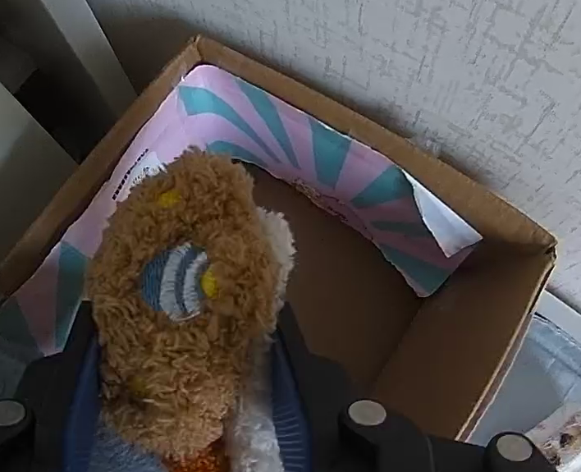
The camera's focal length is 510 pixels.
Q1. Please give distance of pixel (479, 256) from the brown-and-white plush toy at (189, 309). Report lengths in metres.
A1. 0.135 metres

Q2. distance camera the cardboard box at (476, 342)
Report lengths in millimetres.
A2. 172 millimetres

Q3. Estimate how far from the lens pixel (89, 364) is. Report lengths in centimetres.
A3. 9.0 centimetres

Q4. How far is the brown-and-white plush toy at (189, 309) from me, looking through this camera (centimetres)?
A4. 9.8 centimetres

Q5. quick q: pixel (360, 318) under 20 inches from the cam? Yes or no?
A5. yes

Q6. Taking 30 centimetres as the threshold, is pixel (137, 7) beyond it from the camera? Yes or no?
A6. no

